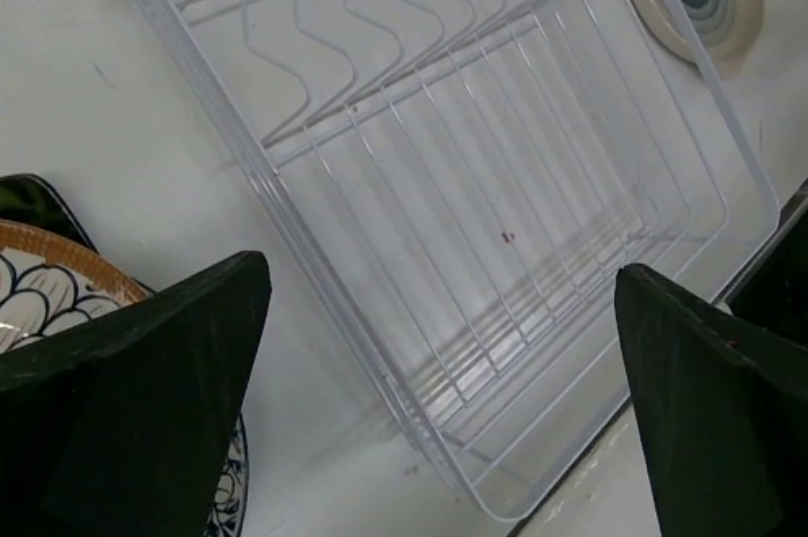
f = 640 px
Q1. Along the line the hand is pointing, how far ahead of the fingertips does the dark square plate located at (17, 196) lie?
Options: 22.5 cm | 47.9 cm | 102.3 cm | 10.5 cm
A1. 10.5 cm

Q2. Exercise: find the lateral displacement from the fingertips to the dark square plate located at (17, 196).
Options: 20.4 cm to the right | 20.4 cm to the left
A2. 20.4 cm to the left

